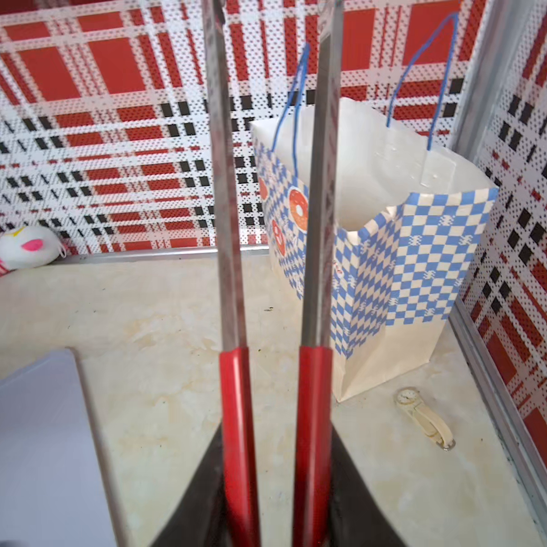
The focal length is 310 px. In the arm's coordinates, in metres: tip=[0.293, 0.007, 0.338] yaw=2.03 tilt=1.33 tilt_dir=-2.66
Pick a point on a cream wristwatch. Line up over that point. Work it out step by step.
Cream wristwatch: at (425, 420)
Spot straight below the gripper: (271, 442)
Gap right in the image ≈ 0.170 m
Gap up in the image ≈ 0.138 m
Image right, in the arm's axes = (cos(yaw), sin(yaw)) = (cos(2.03), sin(2.03)) = (-0.443, 0.896)
Image up, in the arm's axes = (-sin(yaw), cos(yaw)) = (-0.896, -0.443)
Move = gap right × image right + gap up × image up = 0.170 × (-0.443, 0.896) + 0.138 × (-0.896, -0.443) = (-0.199, 0.091) m
Goal = tip + move = (0.293, 0.007) + (-0.199, 0.091) = (0.094, 0.098) m
Length of the move = √((-0.199)² + 0.091²) = 0.219 m
Lined up before moving (within 0.02 m)? 0.219 ≥ 0.02, so no
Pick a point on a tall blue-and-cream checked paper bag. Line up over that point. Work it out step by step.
Tall blue-and-cream checked paper bag: at (423, 246)
Spot straight below the gripper: (271, 442)
Gap right in the image ≈ 0.144 m
Gap up in the image ≈ 0.208 m
Image right, in the arm's axes = (cos(yaw), sin(yaw)) = (cos(2.03), sin(2.03)) = (-0.443, 0.896)
Image up, in the arm's axes = (-sin(yaw), cos(yaw)) = (-0.896, -0.443)
Move = gap right × image right + gap up × image up = 0.144 × (-0.443, 0.896) + 0.208 × (-0.896, -0.443) = (-0.250, 0.037) m
Goal = tip + move = (0.293, 0.007) + (-0.250, 0.037) = (0.043, 0.044) m
Length of the move = √((-0.250)² + 0.037²) = 0.253 m
Lined up before moving (within 0.02 m)? 0.253 ≥ 0.02, so no
